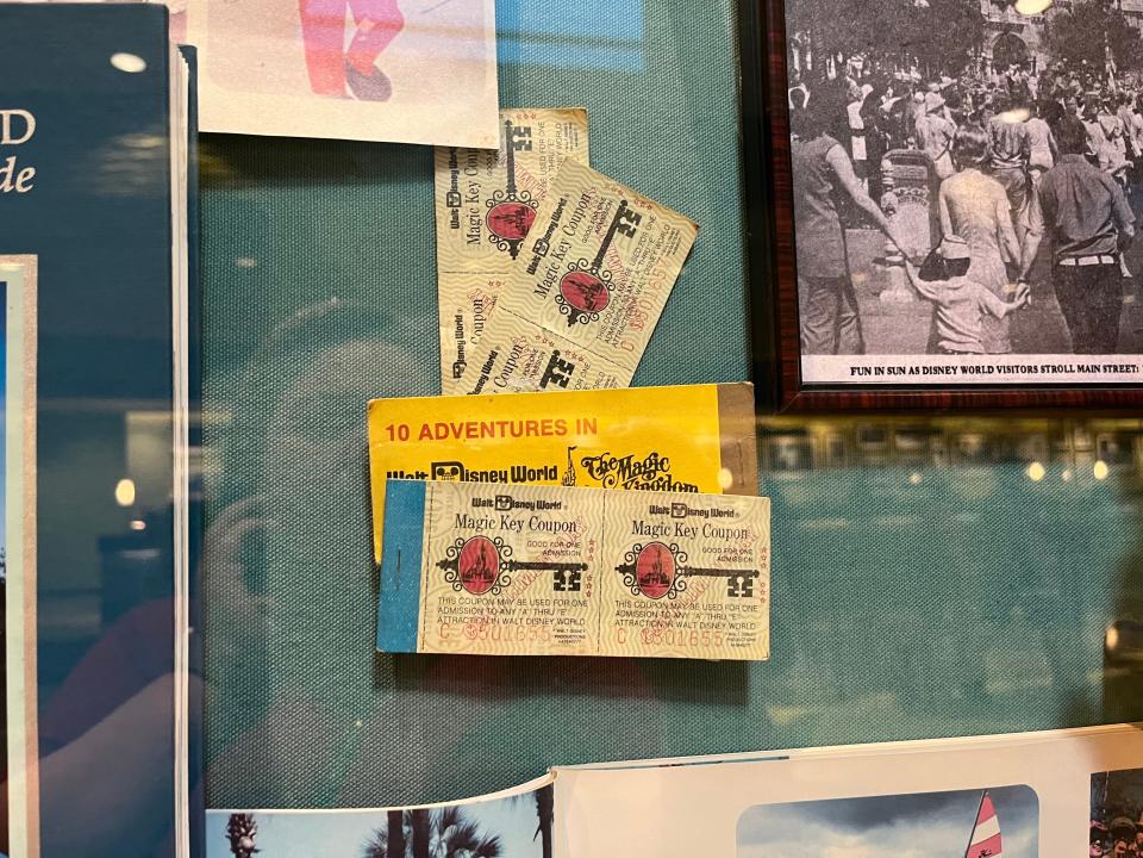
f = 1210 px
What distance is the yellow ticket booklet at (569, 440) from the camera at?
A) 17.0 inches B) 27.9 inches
A) 17.0 inches
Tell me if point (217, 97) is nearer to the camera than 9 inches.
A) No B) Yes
A) No
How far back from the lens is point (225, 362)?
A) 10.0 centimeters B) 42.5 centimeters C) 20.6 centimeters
B) 42.5 centimeters
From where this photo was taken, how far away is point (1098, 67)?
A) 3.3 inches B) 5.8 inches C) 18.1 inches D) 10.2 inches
C) 18.1 inches
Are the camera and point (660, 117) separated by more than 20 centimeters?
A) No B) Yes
B) Yes
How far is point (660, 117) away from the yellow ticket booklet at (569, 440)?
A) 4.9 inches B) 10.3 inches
A) 4.9 inches
